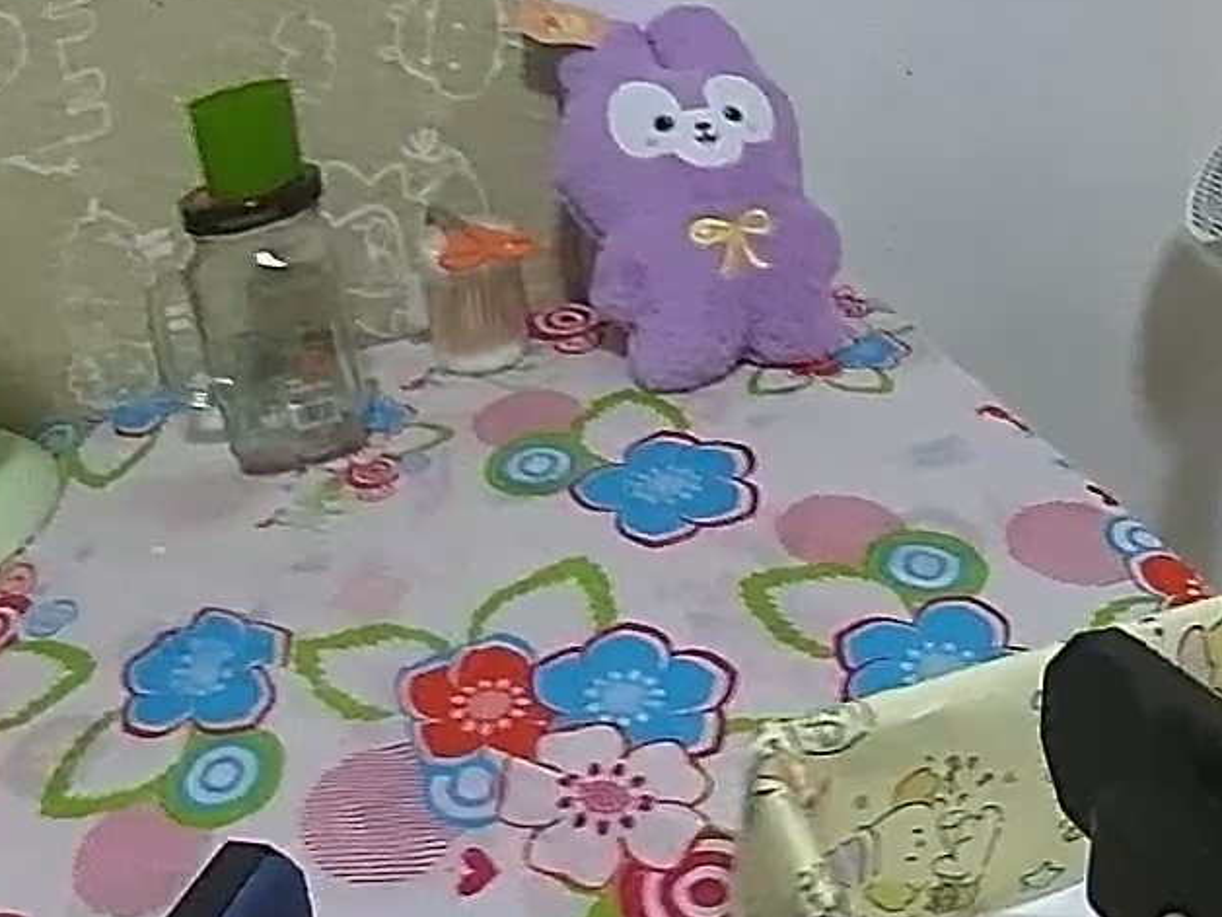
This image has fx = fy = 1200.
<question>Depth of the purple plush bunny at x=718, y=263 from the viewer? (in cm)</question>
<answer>The depth is 59.9 centimeters.</answer>
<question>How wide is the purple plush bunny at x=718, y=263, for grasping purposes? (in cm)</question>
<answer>That'd be about 11.8 centimeters.</answer>
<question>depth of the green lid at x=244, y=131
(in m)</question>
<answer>0.491 meters, roughly.</answer>
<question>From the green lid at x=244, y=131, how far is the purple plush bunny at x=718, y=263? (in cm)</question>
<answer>Just about 24.5 centimeters.</answer>
